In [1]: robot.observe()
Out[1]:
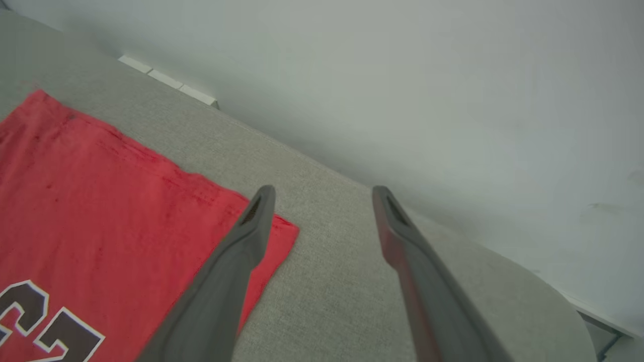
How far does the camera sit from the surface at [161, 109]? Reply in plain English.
It's roughly 12.8 inches from the lens.
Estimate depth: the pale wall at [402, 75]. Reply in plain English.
I'd estimate 12.6 inches.
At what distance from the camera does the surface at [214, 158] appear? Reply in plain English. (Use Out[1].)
That's 11.7 inches.
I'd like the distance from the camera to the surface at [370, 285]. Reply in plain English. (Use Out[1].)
Roughly 10.0 inches.
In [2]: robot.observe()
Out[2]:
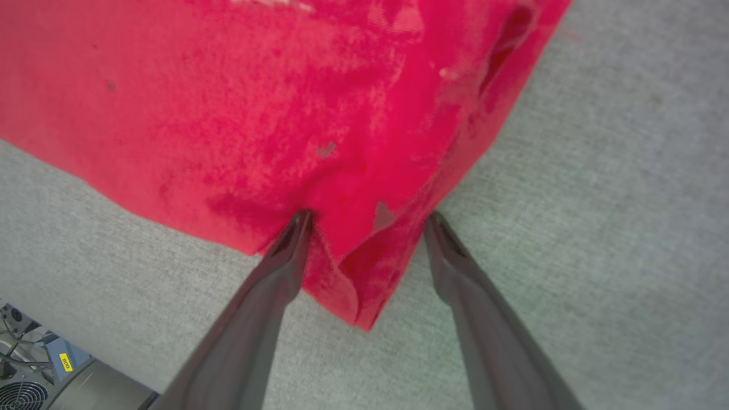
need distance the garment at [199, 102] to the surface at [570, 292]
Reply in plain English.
Just about 5.5 inches.
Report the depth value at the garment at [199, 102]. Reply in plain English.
That's 3.5 inches.
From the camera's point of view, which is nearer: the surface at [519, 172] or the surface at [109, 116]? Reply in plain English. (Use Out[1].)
That's the surface at [109, 116].
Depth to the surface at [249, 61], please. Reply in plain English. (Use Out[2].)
It's roughly 3.3 inches from the lens.
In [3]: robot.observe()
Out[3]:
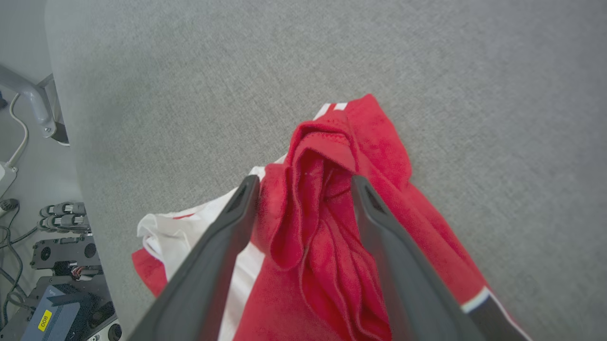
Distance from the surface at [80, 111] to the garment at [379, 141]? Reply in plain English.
My estimate is 11.2 inches.
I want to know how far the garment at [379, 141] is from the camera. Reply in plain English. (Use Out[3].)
Around 5.4 inches.
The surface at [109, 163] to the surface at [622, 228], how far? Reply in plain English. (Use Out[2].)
I'd say 7.0 inches.
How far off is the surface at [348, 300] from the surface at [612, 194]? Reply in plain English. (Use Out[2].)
The distance is about 3.6 inches.
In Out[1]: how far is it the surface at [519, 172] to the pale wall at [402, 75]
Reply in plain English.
Close to 8.8 inches.
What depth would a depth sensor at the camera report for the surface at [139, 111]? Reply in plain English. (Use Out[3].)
The camera is 7.9 inches from the surface at [139, 111].
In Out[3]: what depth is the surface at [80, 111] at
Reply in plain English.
About 8.8 inches from the camera.
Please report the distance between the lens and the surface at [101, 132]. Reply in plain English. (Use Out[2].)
Looks like 3.8 inches.
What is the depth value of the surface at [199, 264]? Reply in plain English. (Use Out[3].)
About 2.6 inches from the camera.
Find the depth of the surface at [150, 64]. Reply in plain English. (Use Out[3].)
It's 8.3 inches away.
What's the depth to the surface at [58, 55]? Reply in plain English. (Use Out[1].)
Somewhere near 13.5 inches.
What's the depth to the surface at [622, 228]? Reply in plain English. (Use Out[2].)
Roughly 3.4 inches from the viewpoint.
